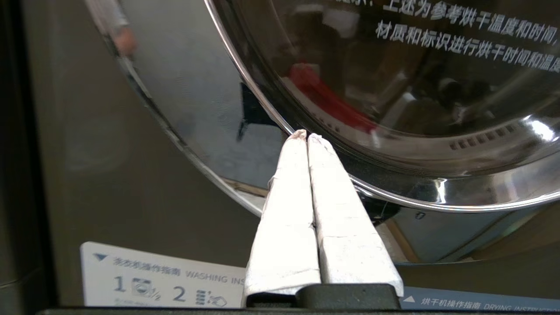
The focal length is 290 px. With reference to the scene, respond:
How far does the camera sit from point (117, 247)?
0.25 meters

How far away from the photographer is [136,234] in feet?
0.82

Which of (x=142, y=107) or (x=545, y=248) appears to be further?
(x=545, y=248)

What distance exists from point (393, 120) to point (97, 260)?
0.950 feet

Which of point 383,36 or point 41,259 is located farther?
point 41,259

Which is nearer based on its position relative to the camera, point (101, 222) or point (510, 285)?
point (101, 222)

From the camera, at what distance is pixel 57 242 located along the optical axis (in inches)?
9.91

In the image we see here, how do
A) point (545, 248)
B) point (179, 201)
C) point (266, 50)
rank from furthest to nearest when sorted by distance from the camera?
point (545, 248) > point (179, 201) > point (266, 50)

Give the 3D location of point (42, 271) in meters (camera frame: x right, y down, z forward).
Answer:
(-0.217, 0.103, 0.264)

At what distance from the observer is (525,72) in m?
0.23

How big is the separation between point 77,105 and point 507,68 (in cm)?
33.9

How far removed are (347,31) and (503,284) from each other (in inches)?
11.60

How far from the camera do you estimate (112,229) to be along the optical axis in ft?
0.81

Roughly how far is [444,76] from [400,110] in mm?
42

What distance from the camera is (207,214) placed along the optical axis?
0.25 m

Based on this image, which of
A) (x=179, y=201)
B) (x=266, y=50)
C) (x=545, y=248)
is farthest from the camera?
(x=545, y=248)

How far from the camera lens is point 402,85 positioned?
0.762ft

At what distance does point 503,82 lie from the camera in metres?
0.23

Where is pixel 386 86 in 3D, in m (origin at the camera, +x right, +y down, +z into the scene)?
(0.088, -0.060, 0.232)

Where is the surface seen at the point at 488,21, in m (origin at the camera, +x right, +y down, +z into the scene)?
(0.160, -0.106, 0.215)

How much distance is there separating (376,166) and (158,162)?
180 mm

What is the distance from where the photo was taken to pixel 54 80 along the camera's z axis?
211mm

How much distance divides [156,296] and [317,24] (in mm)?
277
